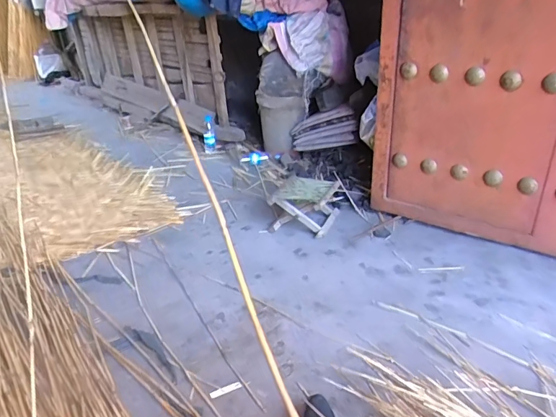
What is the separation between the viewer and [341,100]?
2.249 metres

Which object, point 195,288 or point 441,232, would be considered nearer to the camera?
point 195,288

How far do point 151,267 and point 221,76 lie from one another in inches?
53.12

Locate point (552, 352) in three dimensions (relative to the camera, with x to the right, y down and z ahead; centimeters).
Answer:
(73.2, 38.4, 112.1)

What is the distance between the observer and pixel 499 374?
42.64 inches

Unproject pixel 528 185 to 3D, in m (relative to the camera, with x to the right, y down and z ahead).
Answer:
(0.842, -0.076, 1.412)

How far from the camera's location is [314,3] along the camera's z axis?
2.125 m

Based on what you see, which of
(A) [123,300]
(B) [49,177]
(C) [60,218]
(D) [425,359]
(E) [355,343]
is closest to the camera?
(D) [425,359]

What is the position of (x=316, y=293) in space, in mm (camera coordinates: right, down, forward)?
(132, 287, 1458)

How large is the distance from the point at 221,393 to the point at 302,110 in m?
1.543

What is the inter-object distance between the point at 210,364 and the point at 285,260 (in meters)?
0.565

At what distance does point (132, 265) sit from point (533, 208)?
4.694 feet

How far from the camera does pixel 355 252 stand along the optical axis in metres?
1.619

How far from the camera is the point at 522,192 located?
144.5 cm

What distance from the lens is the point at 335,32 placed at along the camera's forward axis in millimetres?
2197

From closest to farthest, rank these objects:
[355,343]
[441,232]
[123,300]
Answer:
[355,343] < [123,300] < [441,232]

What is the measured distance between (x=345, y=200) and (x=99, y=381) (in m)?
1.237

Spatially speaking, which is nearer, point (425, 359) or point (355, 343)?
point (425, 359)

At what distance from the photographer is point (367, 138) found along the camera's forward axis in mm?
2024

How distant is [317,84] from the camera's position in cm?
219.3

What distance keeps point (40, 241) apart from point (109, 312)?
529mm

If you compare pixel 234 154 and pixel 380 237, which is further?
pixel 234 154

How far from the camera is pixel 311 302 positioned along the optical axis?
1.438 meters
